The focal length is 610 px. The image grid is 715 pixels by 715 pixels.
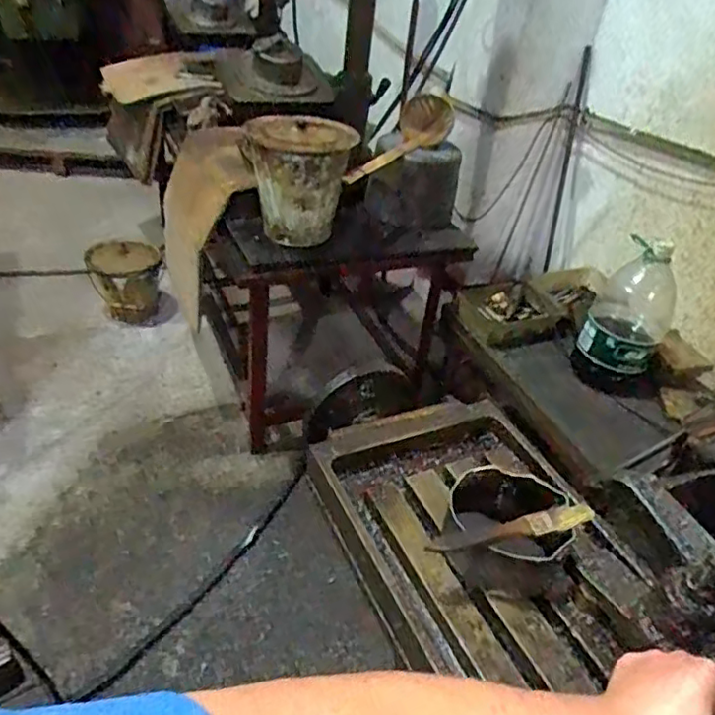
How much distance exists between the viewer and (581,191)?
6.729 feet

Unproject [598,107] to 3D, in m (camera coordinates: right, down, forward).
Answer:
(0.744, -0.772, 1.890)

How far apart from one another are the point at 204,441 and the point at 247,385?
9.60 inches

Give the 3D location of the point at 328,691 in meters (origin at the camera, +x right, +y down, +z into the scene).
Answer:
(-0.016, 0.179, 0.327)

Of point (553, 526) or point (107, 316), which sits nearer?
point (553, 526)

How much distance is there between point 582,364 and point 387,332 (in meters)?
0.953

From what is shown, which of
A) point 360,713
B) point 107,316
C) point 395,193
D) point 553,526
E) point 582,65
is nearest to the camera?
point 360,713

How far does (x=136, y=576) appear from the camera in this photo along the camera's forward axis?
143.9 cm

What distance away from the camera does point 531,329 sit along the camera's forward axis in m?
1.642

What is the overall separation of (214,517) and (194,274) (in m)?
0.894

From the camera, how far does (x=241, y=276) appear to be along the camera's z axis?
146.8cm

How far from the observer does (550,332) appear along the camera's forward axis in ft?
5.443

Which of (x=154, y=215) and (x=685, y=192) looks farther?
(x=154, y=215)

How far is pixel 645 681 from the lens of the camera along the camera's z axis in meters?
0.408

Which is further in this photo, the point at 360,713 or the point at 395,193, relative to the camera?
the point at 395,193

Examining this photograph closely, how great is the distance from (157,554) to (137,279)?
3.206 feet

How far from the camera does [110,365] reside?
6.570 feet

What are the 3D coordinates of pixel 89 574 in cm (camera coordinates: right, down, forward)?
(-62.5, 50.6, 142.4)

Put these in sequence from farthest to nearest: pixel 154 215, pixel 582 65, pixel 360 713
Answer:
1. pixel 154 215
2. pixel 582 65
3. pixel 360 713

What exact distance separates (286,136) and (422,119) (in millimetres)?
554

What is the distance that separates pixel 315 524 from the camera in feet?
5.253

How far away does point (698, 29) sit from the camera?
5.219 ft

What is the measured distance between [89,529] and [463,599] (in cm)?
125.2
